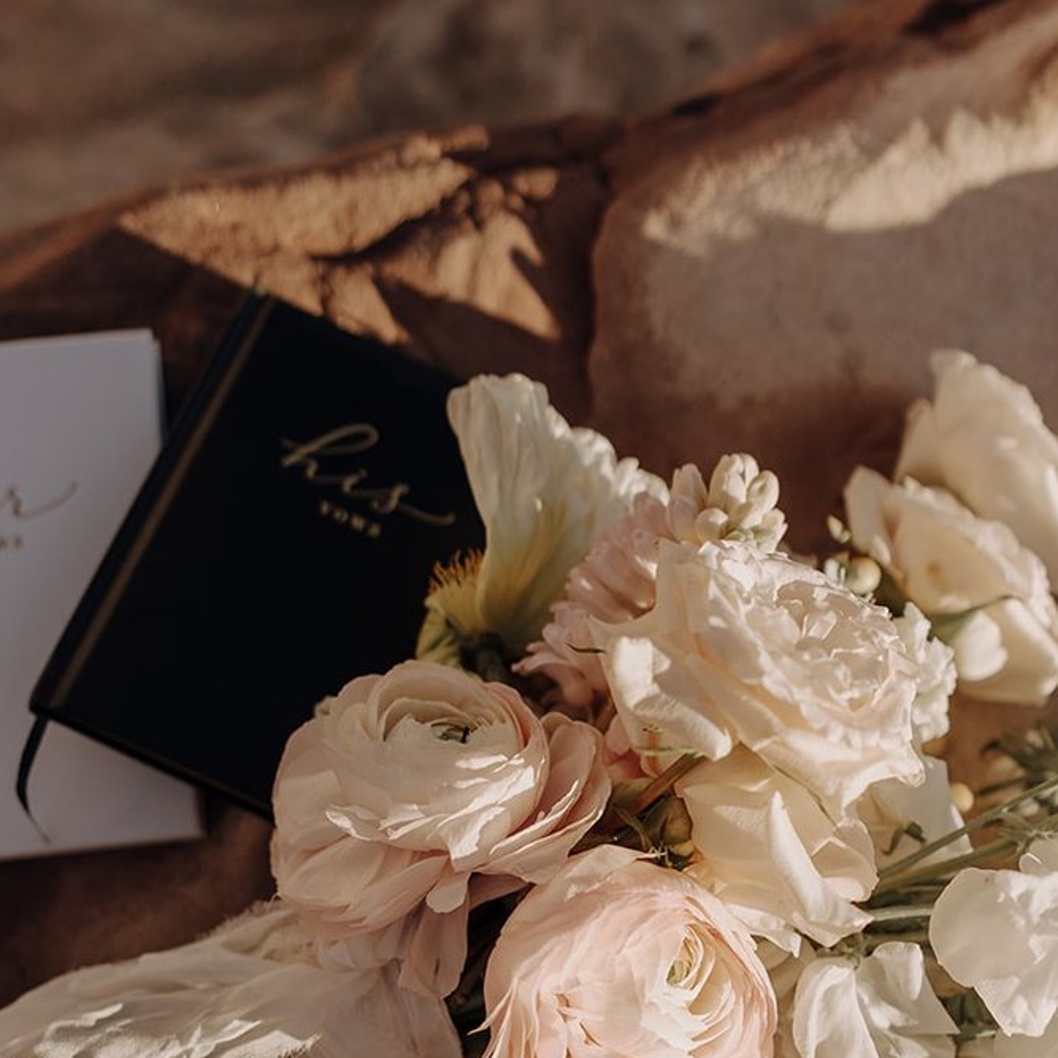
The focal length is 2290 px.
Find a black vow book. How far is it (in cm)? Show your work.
Location: (265, 552)
Edge pixels: (137, 757), (397, 352)
Size in the image = √((397 − 137)² + (757 − 352)²) = 481 px
True size ≈ 13.7 cm
Depth = focal length × true size / size in the image = 2290 × 13.7 / 481 = 65.2 cm
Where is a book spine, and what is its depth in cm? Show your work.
Location: (151, 509)
Edge pixels: (42, 714), (265, 295)
Size in the image = √((265 − 42)² + (714 − 295)²) = 475 px
True size ≈ 13.5 cm
Depth = focal length × true size / size in the image = 2290 × 13.5 / 475 = 65.1 cm
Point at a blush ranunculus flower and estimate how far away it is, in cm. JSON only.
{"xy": [624, 1020], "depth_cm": 46.9}
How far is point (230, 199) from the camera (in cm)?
70.1
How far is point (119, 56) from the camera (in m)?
0.906
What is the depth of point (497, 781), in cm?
47.2
